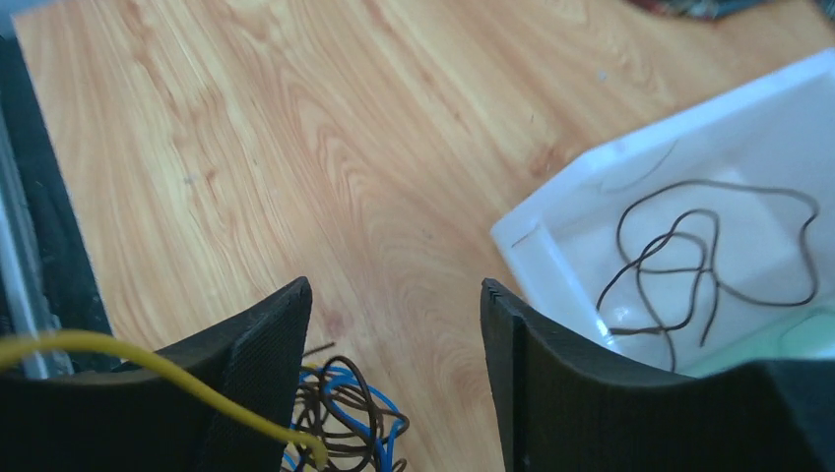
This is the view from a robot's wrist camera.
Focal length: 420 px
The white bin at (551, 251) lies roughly 0.10 m from the fingertips.
